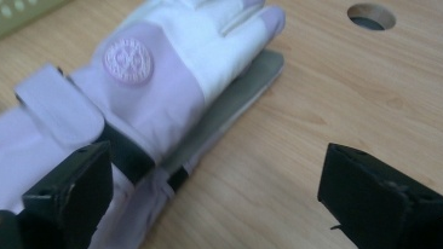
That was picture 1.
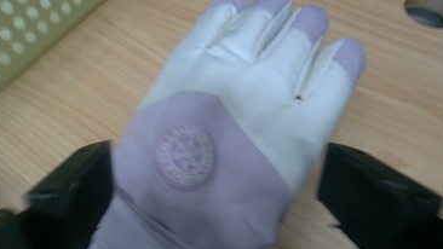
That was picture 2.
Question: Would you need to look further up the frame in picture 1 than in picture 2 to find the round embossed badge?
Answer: Yes.

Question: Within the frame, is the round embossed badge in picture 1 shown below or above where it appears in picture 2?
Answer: Above.

